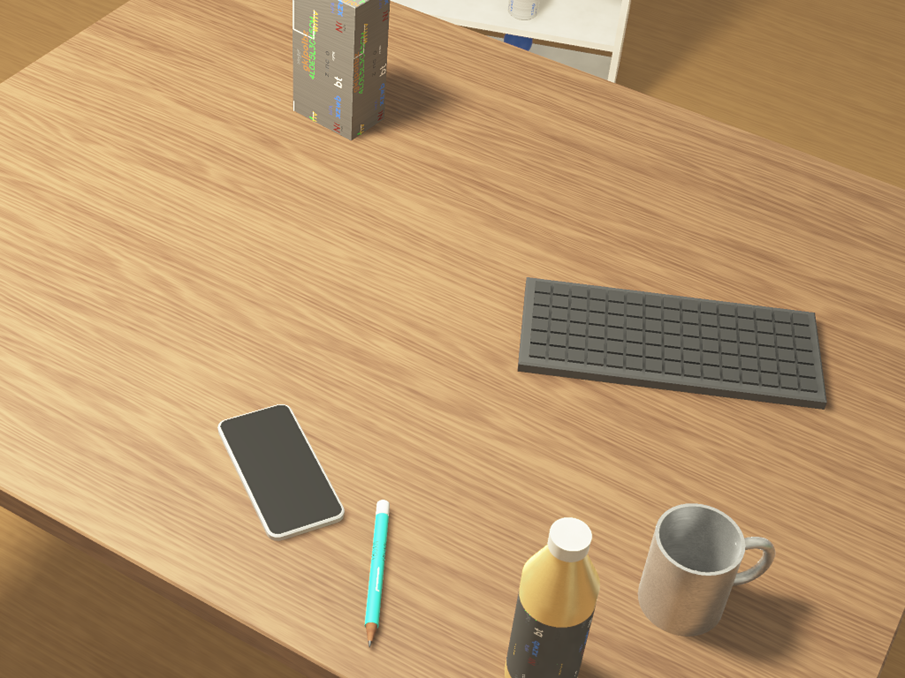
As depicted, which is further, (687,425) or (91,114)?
(91,114)

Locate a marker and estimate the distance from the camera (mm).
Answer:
[376,569], 1159 mm

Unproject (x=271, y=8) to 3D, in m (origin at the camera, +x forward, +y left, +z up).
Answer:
(1.808, 0.236, 0.432)

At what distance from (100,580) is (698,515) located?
3.988 ft

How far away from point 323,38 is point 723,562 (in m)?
0.75

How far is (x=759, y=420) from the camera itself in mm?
1334

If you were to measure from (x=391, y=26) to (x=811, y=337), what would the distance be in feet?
2.35

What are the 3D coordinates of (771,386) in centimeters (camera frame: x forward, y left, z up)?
(134.8, -31.0, -4.6)

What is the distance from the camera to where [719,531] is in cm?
114.8

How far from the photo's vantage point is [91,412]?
1277 mm

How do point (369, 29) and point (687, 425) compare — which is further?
point (369, 29)

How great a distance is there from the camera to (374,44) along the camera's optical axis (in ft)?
5.10

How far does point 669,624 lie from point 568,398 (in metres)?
0.27

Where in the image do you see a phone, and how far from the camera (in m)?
[280, 472], 1.231 m

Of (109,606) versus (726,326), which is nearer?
(726,326)

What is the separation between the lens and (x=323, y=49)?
1556mm

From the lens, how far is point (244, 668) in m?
2.00

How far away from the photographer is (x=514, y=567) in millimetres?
1186

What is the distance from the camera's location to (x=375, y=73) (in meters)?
1.58
